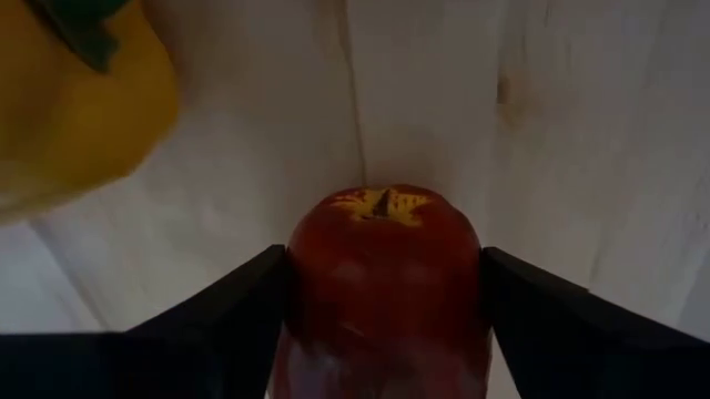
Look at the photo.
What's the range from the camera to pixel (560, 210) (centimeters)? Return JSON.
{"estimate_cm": 13.9}
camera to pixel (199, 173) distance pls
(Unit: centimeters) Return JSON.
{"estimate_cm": 13.2}
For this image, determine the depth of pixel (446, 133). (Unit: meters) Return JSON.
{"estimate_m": 0.124}
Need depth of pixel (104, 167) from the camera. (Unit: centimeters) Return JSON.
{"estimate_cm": 8.1}
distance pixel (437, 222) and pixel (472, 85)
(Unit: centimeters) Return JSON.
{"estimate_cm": 5.0}
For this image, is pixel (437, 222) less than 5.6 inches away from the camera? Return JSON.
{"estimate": true}
